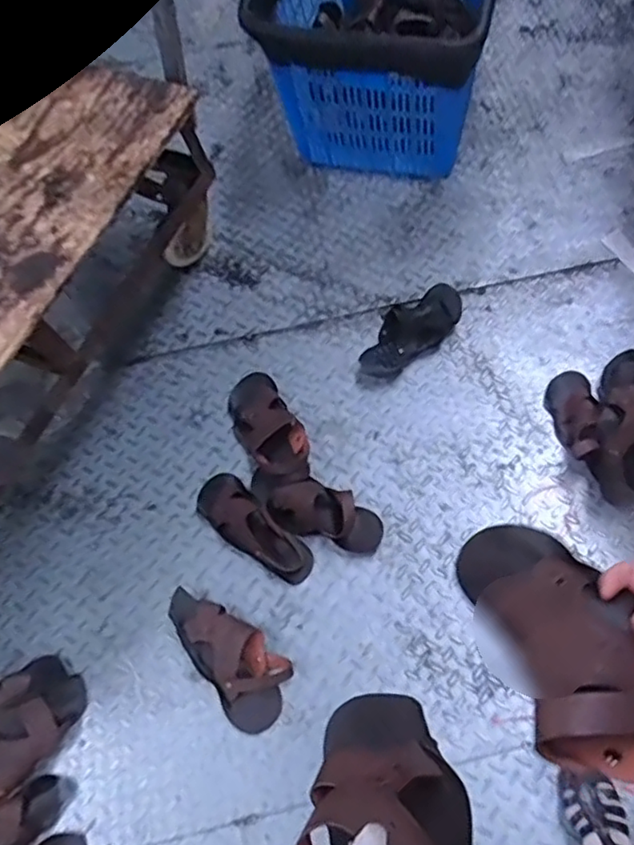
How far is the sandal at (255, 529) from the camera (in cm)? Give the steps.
Edge pixels: (204, 483), (304, 581)
Actual size ≈ 26.5 cm
Apparent size = √((304 - 204)² + (581 - 483)²) = 140 px
Focal length ≈ 630 px
Depth = focal length · actual size / apparent size = 630 · 26.5 / 140 = 119.2 cm
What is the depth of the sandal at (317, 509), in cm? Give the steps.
Edge pixels: (251, 488), (383, 532)
Actual size ≈ 26.3 cm
Apparent size = √((383 - 251)² + (532 - 488)²) = 139 px
Depth = focal length · actual size / apparent size = 630 · 26.3 / 139 = 119.2 cm
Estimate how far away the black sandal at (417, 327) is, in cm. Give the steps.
Edge pixels: (358, 368), (461, 297)
Actual size ≈ 26.7 cm
Apparent size = √((461 - 358)² + (368 - 297)²) = 125 px
Depth = focal length · actual size / apparent size = 630 · 26.7 / 125 = 134.6 cm
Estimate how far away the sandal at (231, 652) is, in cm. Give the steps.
Edge pixels: (177, 588), (268, 730)
Actual size ≈ 29.6 cm
Apparent size = √((268 - 177)² + (730 - 588)²) = 169 px
Depth = focal length · actual size / apparent size = 630 · 29.6 / 169 = 110.3 cm
